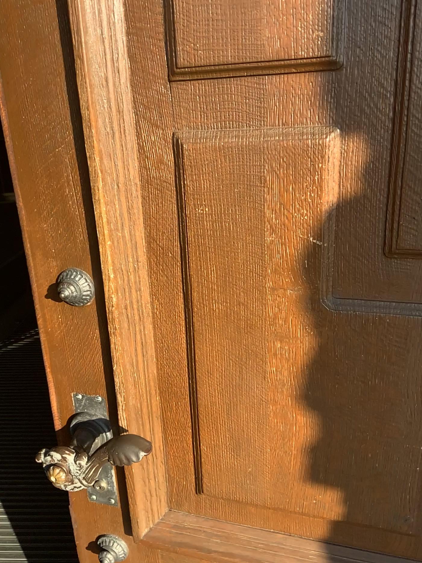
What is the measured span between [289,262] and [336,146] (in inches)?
5.9

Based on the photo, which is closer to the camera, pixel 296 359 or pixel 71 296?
pixel 296 359

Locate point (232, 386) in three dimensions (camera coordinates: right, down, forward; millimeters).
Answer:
(32, 154, 709)

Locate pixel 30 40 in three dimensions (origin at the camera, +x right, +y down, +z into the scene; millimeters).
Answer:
(-231, -310, 614)

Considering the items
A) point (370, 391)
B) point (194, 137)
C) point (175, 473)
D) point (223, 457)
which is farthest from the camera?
point (175, 473)

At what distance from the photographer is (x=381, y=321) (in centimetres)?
61

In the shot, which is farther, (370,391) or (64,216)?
(64,216)

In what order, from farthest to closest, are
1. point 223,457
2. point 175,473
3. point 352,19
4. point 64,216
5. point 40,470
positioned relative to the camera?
1. point 40,470
2. point 175,473
3. point 223,457
4. point 64,216
5. point 352,19

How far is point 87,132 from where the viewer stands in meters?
0.62

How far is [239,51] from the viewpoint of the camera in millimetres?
550

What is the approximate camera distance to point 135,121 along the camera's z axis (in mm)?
622

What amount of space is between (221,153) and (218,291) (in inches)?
7.3

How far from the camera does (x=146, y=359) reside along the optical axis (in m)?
0.75

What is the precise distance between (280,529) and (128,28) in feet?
2.55

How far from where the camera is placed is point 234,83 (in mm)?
573

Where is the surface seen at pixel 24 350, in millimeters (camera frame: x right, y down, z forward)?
(-1216, 449, 3147)

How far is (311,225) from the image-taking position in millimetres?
600

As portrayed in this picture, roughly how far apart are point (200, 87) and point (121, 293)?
0.99 feet

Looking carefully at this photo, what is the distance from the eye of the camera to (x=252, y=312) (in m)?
0.66

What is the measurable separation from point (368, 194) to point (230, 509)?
55 cm

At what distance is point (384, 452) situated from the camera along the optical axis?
67 centimetres

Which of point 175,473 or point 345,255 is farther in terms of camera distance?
point 175,473

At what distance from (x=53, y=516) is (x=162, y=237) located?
5.32ft
